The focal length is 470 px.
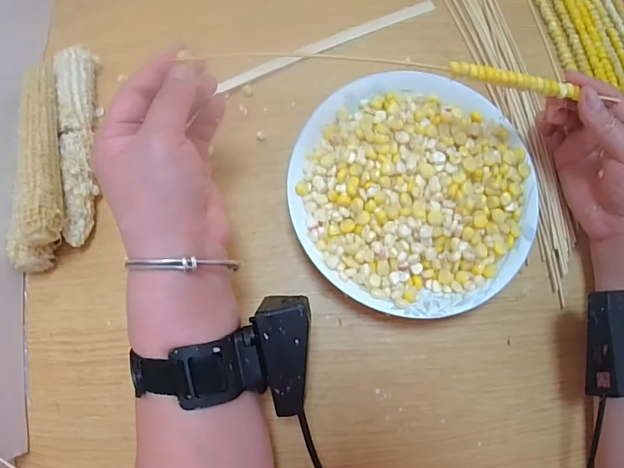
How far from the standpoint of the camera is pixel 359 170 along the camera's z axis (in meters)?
0.33

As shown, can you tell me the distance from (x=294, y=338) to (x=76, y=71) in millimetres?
312

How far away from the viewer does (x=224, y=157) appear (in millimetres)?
374

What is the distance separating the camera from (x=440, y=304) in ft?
1.02

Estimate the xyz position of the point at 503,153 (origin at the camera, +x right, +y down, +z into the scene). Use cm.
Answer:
(14.1, -6.1, 32.1)

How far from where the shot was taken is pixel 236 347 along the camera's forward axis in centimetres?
26.5

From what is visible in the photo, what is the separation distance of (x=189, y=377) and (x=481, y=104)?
28.4 cm

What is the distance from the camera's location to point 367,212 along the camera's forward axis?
32.1cm

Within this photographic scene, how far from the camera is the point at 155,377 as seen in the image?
24.1 cm

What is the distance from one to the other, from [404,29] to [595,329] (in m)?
0.29

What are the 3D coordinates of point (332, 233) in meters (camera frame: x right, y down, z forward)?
(0.014, -0.001, 0.324)

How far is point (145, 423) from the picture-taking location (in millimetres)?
246

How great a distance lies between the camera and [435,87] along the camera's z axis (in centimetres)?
34.5

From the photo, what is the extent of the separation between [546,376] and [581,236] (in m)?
0.11

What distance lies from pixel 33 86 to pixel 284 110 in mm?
218

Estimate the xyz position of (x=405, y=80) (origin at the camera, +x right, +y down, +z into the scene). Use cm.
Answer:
(7.4, -11.9, 34.7)

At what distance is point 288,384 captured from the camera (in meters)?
0.27
